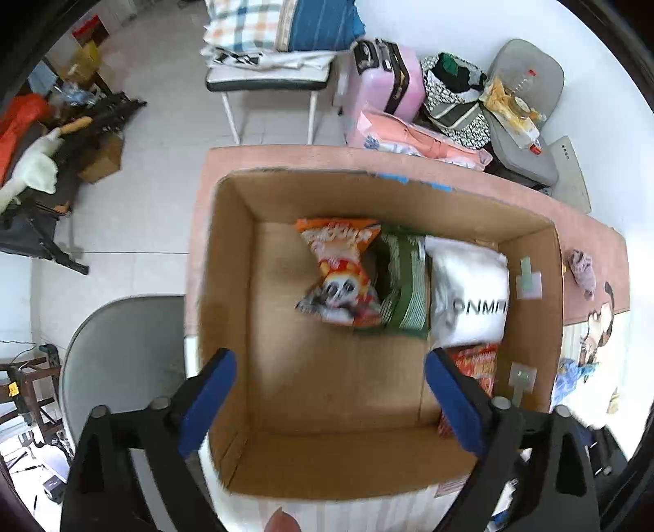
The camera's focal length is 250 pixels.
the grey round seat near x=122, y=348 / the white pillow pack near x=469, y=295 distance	37.0 cm
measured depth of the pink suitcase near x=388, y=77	58.8 cm
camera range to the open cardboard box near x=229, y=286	20.1 cm
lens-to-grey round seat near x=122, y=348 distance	19.8 cm
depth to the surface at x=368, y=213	23.5 cm
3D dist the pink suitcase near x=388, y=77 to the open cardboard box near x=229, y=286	79.5 cm
